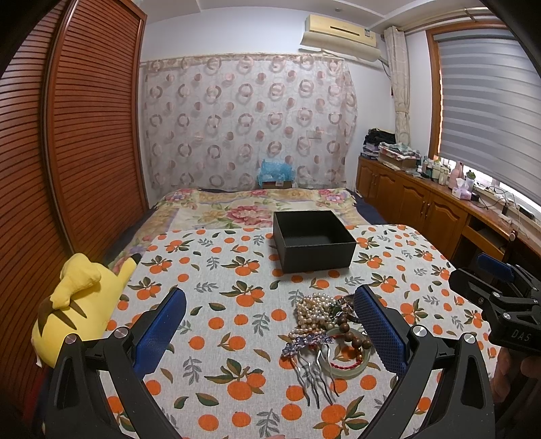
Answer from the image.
Input: Please report the distance between the lens and the point at 257,75. Answer in m. Round it.
Output: Approx. 1.7 m
Input: How far away does the point at 331,107 sit from the point where this was shot? Answer in m. Round it.
Output: Approx. 1.9 m
Input: Guess how far the point at 234,250 is from the lens. Answer in m. Round it.
Output: Approx. 0.4 m
Input: Camera distance of the point at 320,179? Answer in m. Round it.
Output: Approx. 2.2 m
Input: At what distance from the camera does the point at 226,171 appear? Answer in m. Round it.
Output: Approx. 2.1 m
Input: From where the camera is, is the point at 221,188 the more distant one compared to the point at 131,223?
Output: Yes
